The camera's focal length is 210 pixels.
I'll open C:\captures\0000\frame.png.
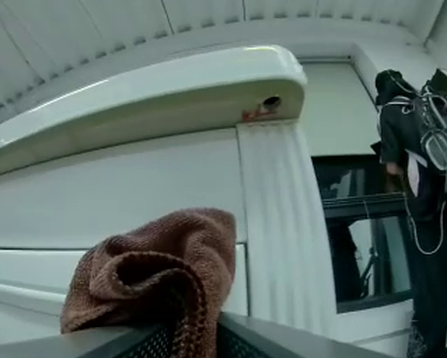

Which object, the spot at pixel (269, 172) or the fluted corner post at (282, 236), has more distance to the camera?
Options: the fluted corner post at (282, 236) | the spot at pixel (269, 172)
the spot at pixel (269, 172)
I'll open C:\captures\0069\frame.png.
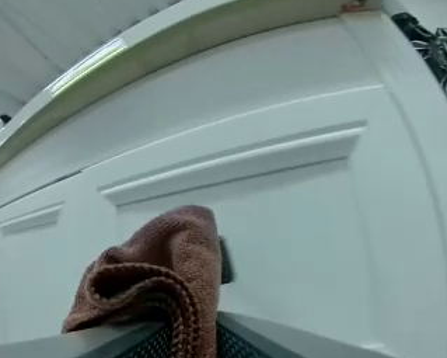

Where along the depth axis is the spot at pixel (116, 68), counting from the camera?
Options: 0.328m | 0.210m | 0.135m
0.210m
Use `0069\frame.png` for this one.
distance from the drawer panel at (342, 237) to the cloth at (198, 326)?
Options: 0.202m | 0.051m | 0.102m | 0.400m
0.102m
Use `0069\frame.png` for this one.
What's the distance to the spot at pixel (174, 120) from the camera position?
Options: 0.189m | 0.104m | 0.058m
0.189m
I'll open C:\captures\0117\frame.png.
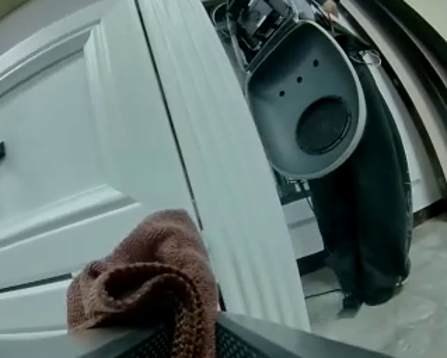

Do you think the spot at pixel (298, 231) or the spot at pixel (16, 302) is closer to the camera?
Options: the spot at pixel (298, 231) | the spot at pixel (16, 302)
the spot at pixel (16, 302)
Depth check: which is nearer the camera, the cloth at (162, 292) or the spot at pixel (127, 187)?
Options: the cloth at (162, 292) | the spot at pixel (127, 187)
the cloth at (162, 292)
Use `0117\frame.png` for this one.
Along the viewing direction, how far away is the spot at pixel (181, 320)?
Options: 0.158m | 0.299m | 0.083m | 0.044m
0.083m
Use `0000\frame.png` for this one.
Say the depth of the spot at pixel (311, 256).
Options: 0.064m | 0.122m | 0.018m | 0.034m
0.122m
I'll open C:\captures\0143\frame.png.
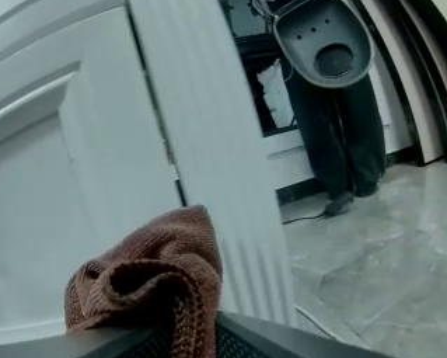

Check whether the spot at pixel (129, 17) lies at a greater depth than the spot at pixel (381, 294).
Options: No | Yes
No
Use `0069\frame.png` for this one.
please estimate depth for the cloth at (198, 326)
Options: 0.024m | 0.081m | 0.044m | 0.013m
0.081m
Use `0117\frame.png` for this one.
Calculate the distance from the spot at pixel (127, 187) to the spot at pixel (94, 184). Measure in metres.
0.026m
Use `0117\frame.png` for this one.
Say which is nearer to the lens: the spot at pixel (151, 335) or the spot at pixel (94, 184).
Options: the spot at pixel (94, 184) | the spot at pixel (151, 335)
the spot at pixel (151, 335)
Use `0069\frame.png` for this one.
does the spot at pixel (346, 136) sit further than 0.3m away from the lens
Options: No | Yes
No
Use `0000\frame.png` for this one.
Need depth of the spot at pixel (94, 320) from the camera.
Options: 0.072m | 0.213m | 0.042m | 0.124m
0.072m
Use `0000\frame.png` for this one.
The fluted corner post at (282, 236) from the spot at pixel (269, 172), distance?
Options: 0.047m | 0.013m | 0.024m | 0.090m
0.047m
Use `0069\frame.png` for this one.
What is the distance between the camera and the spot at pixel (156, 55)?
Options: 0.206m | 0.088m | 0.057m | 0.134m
0.206m
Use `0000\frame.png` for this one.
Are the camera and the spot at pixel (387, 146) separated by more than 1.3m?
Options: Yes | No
No
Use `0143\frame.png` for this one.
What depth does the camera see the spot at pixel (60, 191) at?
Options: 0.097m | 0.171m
0.097m
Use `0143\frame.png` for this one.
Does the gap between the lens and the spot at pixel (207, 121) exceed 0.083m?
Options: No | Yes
Yes
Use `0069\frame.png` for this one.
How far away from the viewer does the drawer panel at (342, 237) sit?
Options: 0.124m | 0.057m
0.124m
